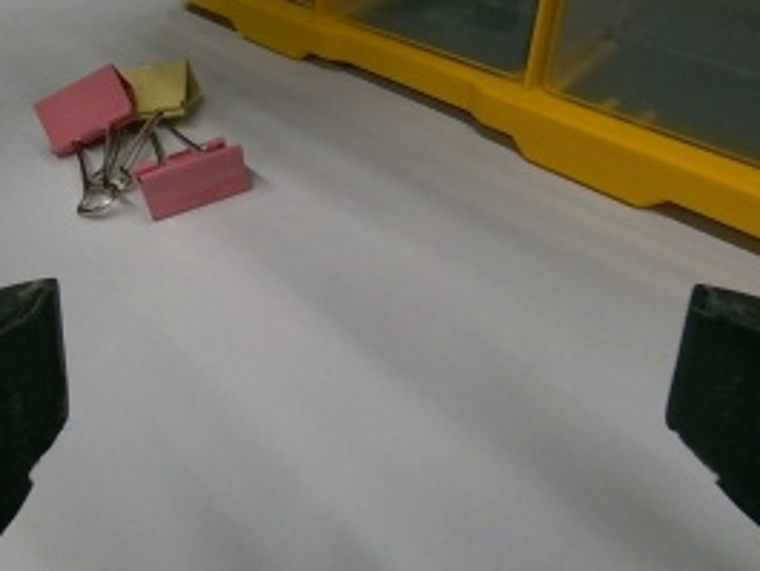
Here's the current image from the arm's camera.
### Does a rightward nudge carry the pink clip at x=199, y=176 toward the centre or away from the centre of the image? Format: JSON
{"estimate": "toward the centre"}

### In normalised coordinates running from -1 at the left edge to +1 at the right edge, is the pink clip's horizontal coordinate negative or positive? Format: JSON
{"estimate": "negative"}

